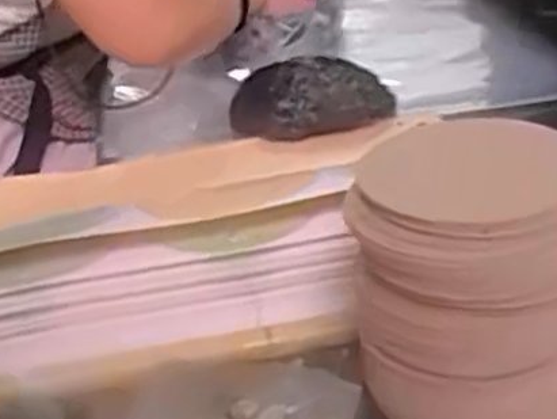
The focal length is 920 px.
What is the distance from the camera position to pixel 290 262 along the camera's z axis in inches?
27.13

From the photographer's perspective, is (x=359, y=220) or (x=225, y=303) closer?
(x=359, y=220)

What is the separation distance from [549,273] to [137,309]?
1.046ft

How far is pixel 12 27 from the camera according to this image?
1.036 m

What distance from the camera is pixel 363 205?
537 millimetres

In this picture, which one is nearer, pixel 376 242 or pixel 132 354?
pixel 376 242

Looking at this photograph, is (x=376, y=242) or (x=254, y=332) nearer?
(x=376, y=242)

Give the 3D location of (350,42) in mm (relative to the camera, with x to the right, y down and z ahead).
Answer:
(100, -232, 1275)

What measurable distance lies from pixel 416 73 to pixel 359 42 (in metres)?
0.109

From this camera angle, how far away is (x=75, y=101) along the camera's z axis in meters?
1.141

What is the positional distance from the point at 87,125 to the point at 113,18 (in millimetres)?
211

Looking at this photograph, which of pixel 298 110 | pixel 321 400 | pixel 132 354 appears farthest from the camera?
pixel 298 110

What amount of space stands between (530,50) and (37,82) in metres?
0.597

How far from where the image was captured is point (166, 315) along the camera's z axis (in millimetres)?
684

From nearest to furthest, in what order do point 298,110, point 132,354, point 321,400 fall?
point 321,400, point 132,354, point 298,110

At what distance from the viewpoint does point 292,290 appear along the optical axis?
68.3 cm

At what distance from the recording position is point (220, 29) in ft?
3.158

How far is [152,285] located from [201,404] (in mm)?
118

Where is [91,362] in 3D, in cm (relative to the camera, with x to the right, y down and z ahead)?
(-13.4, 11.0, 66.5)

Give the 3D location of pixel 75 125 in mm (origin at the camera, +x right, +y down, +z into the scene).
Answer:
(-250, -103, 1142)

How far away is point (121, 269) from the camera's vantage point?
27.60 inches

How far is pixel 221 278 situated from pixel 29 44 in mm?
484

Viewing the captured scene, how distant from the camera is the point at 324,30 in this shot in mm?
1161
